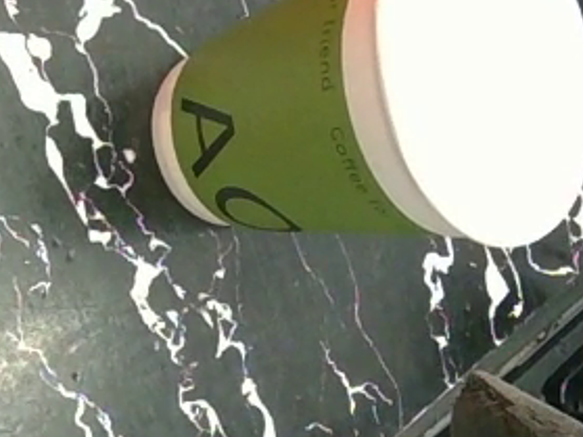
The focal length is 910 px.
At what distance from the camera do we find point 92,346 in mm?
271

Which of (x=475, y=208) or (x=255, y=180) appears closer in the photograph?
(x=475, y=208)

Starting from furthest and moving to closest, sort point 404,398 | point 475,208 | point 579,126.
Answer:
point 404,398 → point 579,126 → point 475,208

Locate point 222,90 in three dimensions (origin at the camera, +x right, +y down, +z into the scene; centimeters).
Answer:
(-2.0, -3.6, 25.8)

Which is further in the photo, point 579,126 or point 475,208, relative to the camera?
point 579,126

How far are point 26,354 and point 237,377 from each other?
0.265 ft

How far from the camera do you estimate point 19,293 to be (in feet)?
0.839

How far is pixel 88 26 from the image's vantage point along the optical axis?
28.0cm

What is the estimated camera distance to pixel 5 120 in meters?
0.258

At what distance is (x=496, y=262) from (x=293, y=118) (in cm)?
20.9

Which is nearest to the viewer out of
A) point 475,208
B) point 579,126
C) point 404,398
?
point 475,208

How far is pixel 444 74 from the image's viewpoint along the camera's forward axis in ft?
0.716

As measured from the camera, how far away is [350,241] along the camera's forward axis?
352 mm

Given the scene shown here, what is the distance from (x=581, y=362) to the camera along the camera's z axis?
0.450 meters

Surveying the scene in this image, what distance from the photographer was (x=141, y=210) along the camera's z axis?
28.7 cm

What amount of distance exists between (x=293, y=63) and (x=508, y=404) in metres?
0.126

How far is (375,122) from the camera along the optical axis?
211 mm

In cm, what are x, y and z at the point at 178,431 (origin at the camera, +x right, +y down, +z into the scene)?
(-3.7, 7.0, 29.0)

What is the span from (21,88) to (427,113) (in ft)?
0.398

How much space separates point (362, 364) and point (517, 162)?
140 mm

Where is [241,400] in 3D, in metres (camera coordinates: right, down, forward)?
(-0.018, 0.063, 0.309)

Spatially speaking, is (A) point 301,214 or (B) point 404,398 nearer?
(A) point 301,214

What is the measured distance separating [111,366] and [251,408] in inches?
2.34
